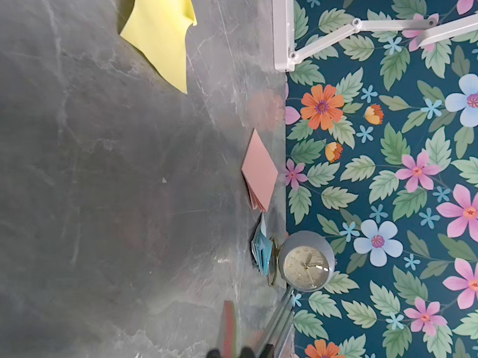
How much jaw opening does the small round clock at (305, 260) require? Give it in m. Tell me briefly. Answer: The small round clock at (305, 260) measures 0.085 m across.
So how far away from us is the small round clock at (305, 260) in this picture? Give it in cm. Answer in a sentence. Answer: Along the camera's viewing axis, the small round clock at (305, 260) is 52.7 cm out.
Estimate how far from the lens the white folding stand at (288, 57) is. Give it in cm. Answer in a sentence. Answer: In camera coordinates, the white folding stand at (288, 57) has a depth of 57.0 cm.
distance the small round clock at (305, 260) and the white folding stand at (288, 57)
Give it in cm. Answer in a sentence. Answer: The distance separating the small round clock at (305, 260) and the white folding stand at (288, 57) is roughly 31.2 cm.
